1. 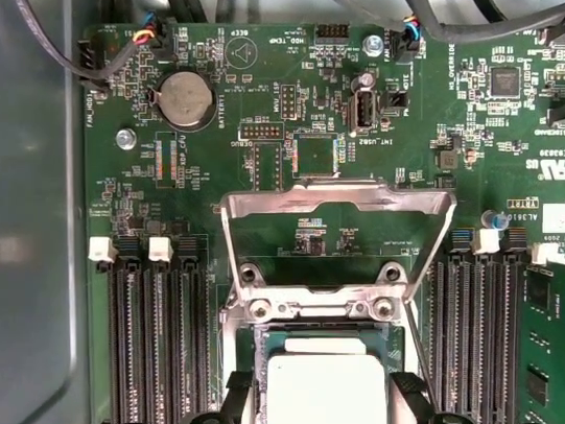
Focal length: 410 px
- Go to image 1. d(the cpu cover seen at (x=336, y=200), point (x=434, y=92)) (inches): 2
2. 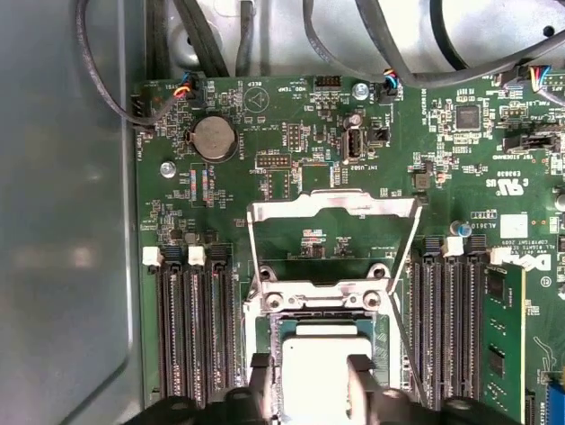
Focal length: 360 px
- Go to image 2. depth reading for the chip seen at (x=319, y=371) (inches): 7
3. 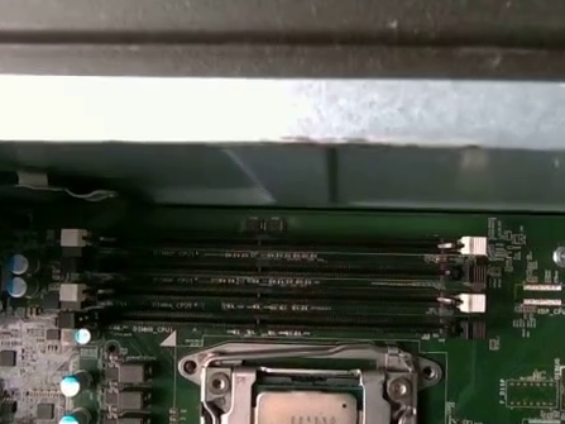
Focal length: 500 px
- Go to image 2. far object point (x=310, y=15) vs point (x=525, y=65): point (x=525, y=65)
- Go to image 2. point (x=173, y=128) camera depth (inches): 7
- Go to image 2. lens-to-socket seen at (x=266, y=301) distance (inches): 7
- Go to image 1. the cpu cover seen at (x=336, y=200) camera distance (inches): 6
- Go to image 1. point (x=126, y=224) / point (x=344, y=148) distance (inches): 4
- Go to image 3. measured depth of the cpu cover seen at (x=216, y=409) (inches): 8
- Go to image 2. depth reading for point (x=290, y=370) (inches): 7
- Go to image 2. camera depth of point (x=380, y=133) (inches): 6
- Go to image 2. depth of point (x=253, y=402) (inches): 4
